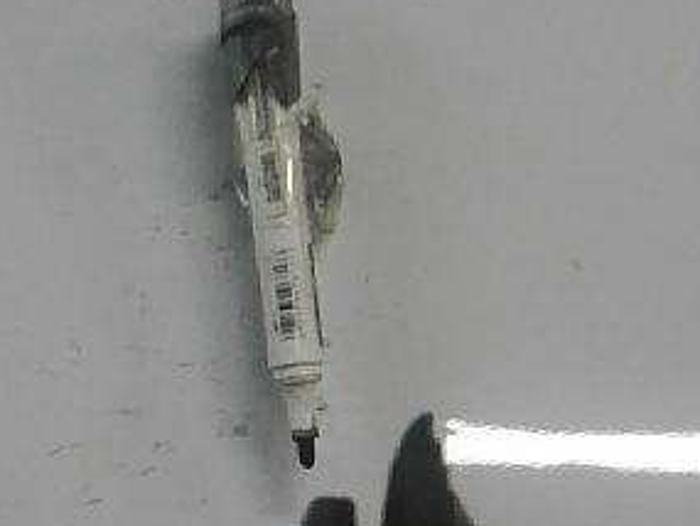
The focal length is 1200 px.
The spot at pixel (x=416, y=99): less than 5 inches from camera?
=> No.
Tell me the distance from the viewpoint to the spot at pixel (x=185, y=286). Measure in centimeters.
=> Depth: 33.7 centimeters.
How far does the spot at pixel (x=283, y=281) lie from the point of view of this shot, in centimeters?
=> About 31.0 centimeters.
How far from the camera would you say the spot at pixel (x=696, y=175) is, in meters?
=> It's 0.341 meters away.
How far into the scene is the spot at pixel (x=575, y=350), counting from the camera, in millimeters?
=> About 331 millimeters.
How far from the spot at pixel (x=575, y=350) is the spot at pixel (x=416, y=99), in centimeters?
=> 8.5 centimeters
